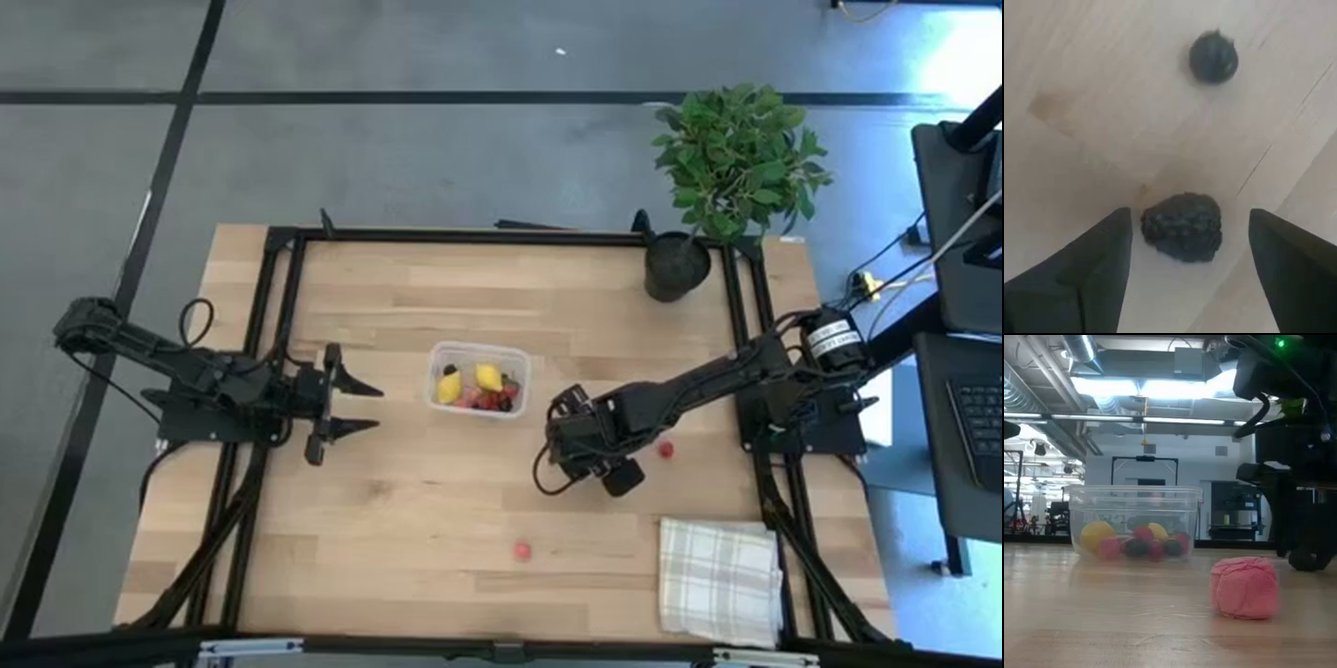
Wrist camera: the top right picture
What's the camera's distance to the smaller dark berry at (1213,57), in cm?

10.2 centimeters.

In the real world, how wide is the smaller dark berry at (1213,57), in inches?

0.7 inches.

